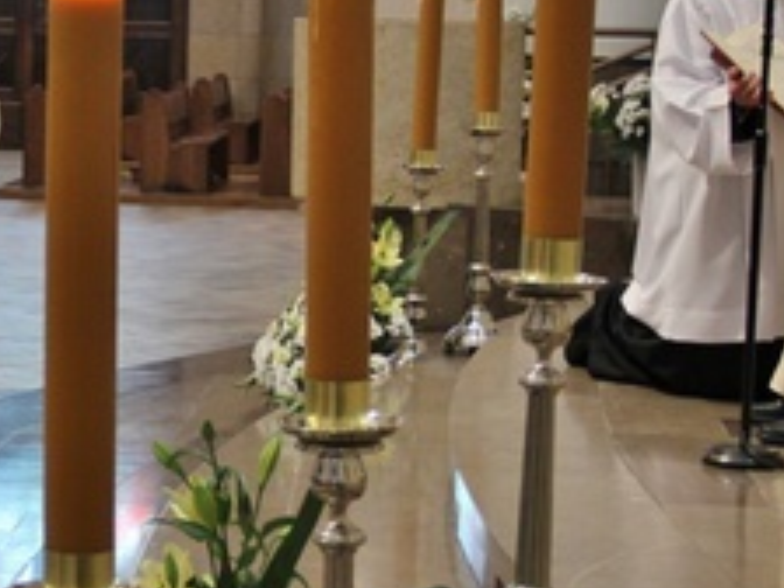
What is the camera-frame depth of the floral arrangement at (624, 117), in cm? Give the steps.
Edge pixels: (641, 70), (641, 154)
Physical size across the line of sight ≈ 32.5 cm
Size in pixels = 154 - 70 = 84 px
Focal length ≈ 2430 px
Distance from the camera = focal length · physical size / size in pixels = 2430 · 32.5 / 84 = 940.2 cm
